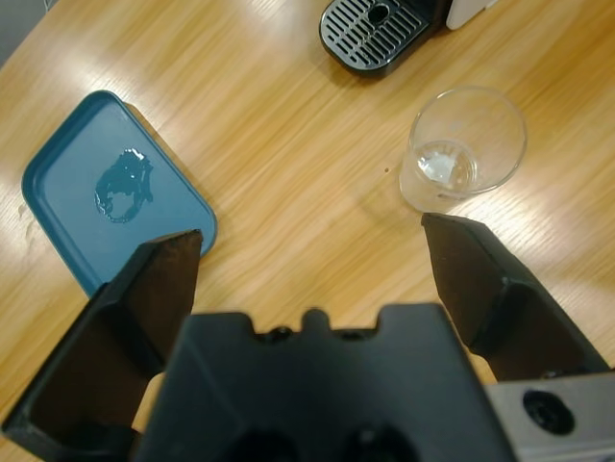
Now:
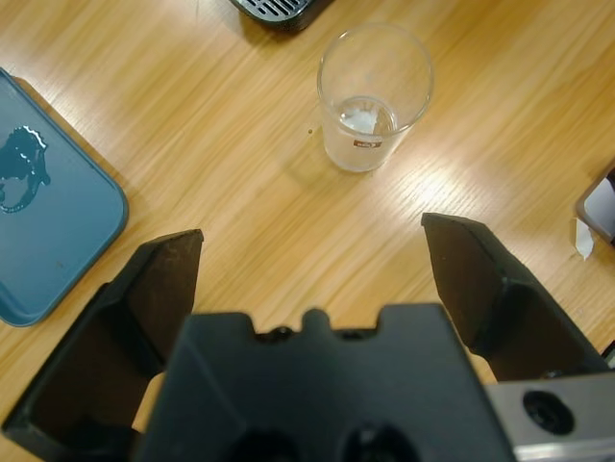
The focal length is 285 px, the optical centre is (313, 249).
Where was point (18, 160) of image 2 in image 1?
[126, 178]
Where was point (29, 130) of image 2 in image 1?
[137, 153]
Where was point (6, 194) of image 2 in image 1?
[113, 207]
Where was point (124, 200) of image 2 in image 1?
[215, 221]
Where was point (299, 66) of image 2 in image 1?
[381, 109]
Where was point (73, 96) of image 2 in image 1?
[177, 126]
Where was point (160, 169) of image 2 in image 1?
[247, 196]
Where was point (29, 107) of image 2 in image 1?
[138, 132]
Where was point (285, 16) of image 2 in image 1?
[376, 65]
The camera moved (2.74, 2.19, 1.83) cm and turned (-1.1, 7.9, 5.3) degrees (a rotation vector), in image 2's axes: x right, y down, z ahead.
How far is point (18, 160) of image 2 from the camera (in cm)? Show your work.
Same point in image 1: (126, 178)
Lens distortion: too large to triangulate
Depth ~ 27.0 cm
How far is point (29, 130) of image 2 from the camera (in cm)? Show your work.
Same point in image 1: (137, 153)
Lens distortion: too large to triangulate
Depth ~ 26.9 cm
